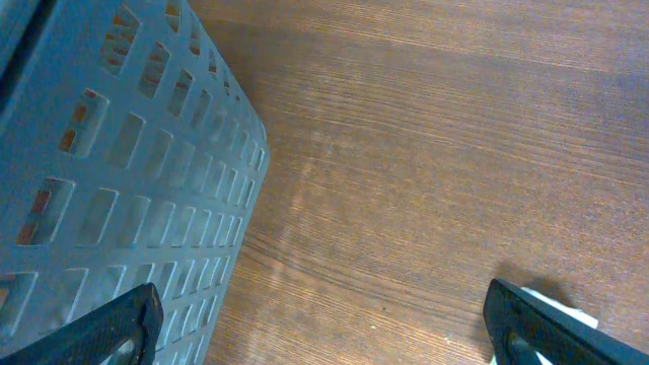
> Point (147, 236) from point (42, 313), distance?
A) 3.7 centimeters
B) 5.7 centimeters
B
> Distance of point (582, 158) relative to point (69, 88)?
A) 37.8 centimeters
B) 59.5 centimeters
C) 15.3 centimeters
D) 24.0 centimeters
A
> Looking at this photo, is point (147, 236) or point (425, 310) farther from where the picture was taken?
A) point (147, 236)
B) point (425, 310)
B
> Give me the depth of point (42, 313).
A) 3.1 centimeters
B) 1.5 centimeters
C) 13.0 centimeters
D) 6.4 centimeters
C
